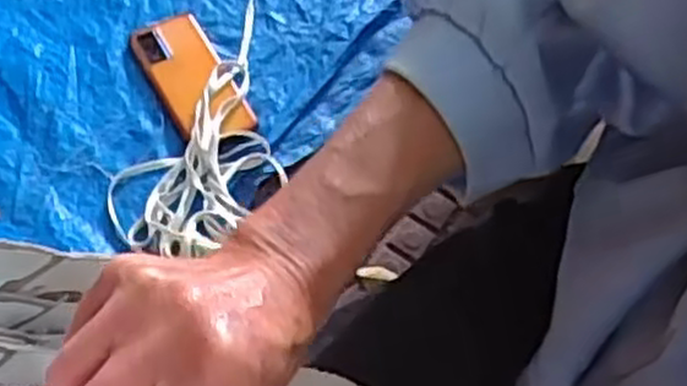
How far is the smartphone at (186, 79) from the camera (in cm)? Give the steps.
Opposite edges: (160, 20), (227, 136)
Actual span parallel to the image plane ≈ 13.8 cm
Span in pixels = √((227 − 160)² + (136 − 20)²) = 134 px
Focal length ≈ 860 px
Distance from the camera = focal length × actual span / span in pixels = 860 × 13.8 / 134 = 88.6 cm
